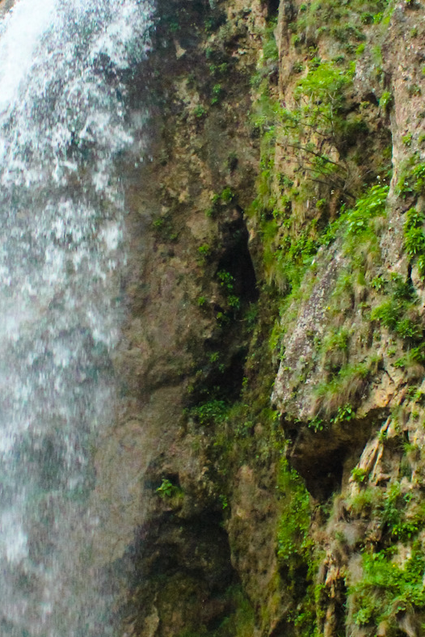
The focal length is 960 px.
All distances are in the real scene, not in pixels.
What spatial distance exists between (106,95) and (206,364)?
5.70 meters

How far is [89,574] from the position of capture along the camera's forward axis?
44.8 feet

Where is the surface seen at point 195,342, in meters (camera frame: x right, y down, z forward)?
(-0.28, 0.37, 14.91)

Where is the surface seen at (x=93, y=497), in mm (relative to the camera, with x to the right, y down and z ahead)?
(-1763, 2634, 14136)

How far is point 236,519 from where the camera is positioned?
531 inches

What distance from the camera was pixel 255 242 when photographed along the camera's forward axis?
49.4 ft

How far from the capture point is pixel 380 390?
10.5 metres

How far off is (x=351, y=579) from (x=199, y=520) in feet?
12.8

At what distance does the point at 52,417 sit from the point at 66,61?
274 inches

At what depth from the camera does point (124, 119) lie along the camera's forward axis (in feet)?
56.3

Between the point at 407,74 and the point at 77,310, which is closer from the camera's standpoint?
the point at 407,74

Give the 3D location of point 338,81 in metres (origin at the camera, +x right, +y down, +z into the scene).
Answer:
(1.73, -3.29, 13.42)

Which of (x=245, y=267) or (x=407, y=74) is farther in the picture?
(x=245, y=267)

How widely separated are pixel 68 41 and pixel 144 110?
2.24 metres

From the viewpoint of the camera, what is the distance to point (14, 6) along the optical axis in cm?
2103

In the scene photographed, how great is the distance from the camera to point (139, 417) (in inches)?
574

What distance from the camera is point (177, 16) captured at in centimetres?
1796

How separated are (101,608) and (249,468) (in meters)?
2.84

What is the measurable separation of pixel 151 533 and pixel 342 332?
4.43m

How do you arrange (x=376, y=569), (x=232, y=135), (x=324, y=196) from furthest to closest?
1. (x=232, y=135)
2. (x=324, y=196)
3. (x=376, y=569)

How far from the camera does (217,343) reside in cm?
1491

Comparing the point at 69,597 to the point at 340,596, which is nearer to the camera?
the point at 340,596

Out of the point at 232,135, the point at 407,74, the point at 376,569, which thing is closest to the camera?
the point at 376,569
